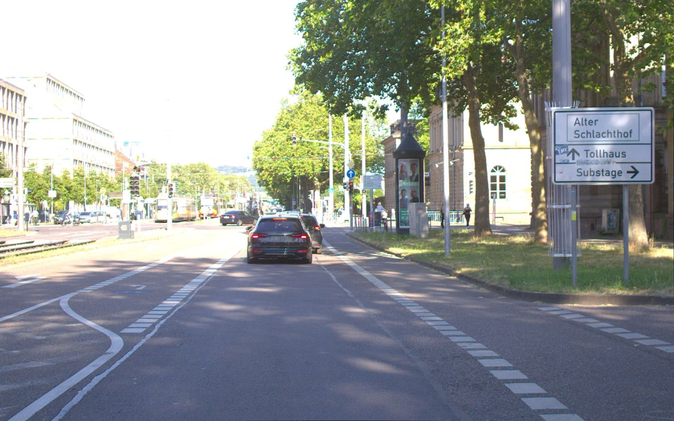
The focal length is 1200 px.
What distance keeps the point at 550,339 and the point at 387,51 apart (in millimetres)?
35647

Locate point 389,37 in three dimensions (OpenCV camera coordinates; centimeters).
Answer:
(218, -670, 4793)

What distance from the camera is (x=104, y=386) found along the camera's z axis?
938 centimetres

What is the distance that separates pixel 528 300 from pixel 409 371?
9.76m

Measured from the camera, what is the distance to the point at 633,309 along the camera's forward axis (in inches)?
659

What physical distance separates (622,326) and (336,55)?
1306 inches

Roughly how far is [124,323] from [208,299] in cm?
454

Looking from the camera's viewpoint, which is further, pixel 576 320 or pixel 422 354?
pixel 576 320

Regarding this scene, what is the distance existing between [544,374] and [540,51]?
124ft

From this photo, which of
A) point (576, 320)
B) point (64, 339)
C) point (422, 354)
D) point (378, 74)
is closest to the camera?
point (422, 354)

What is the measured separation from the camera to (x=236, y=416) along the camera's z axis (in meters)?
8.21

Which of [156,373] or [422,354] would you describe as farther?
[422,354]

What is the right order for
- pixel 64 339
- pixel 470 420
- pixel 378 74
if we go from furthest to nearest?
pixel 378 74 > pixel 64 339 > pixel 470 420

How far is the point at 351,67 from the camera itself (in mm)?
47023

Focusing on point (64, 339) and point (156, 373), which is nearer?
point (156, 373)

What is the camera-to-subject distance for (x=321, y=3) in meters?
52.3

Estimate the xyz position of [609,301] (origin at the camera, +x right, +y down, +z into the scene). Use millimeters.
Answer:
(3991, 1374, 17456)

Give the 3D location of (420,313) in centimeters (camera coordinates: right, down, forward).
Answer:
(120, 149, 1683)

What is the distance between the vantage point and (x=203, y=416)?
815 centimetres

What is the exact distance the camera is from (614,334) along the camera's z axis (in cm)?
1349

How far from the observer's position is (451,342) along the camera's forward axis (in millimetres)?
12730

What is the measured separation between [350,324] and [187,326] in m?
2.04

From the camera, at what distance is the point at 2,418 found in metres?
8.23
